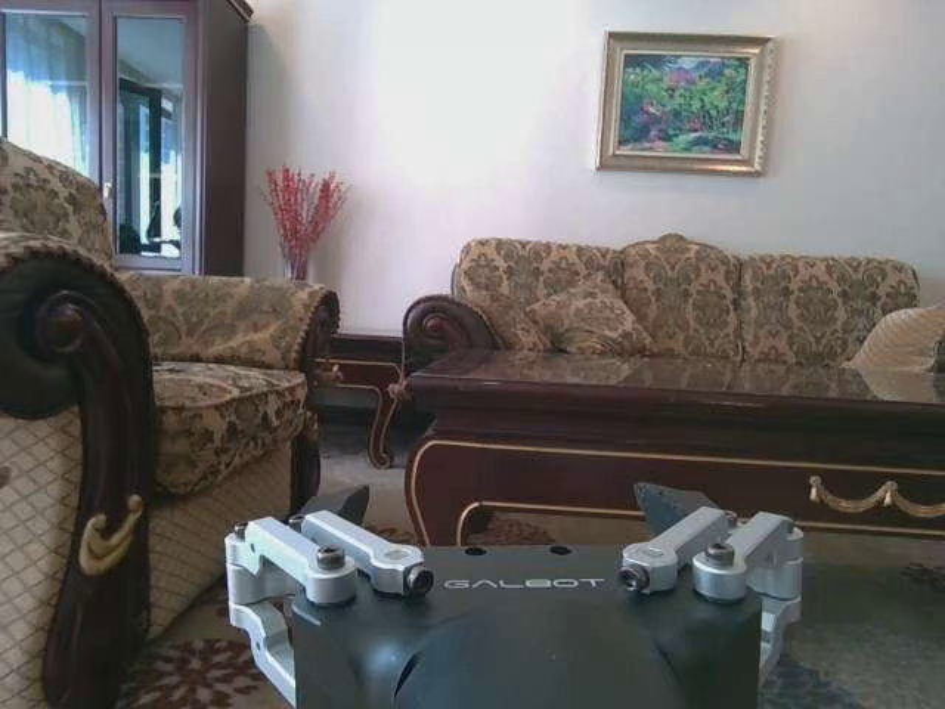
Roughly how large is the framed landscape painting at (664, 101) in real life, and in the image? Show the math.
Real size ≈ 79.3 cm
Endpoints: (601, 99), (768, 106)
Size in the image = √((768 − 601)² + (106 − 99)²) = 167 px
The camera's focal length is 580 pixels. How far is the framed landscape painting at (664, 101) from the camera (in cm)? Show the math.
Depth = focal length × real size / size in the image = 580 × 79.3 / 167 = 275.4 cm
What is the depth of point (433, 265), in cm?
294.8
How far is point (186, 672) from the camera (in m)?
0.935
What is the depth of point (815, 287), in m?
2.512
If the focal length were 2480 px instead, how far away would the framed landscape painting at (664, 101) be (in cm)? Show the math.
Depth = focal length × real size / size in the image = 2480 × 79.3 / 167 = 1177.6 cm
